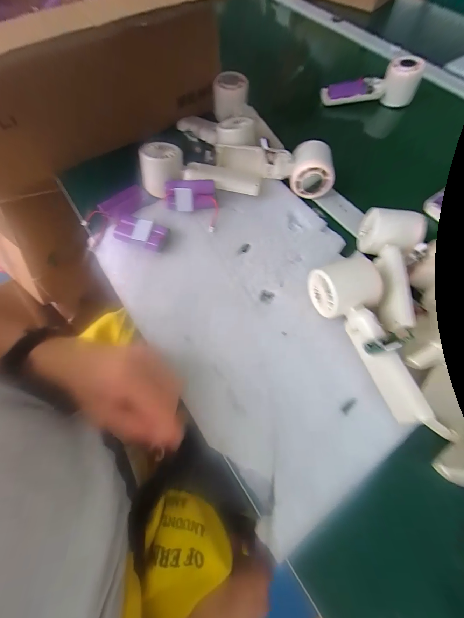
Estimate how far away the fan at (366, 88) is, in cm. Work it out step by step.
Endpoints: (323, 105), (425, 62)
Physical span ≈ 21.5 cm
Span in pixels = √((425 − 323)² + (105 − 62)²) = 111 px
Focal length ≈ 260 px
Depth = focal length × physical span ÷ span in pixels = 260 × 21.5 ÷ 111 = 50.4 cm
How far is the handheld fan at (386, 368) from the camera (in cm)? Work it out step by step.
Endpoints: (389, 246), (448, 440)
Physical span ≈ 20.3 cm
Span in pixels = √((448 − 389)² + (440 − 246)²) = 203 px
Depth = focal length × physical span ÷ span in pixels = 260 × 20.3 ÷ 203 = 26.0 cm
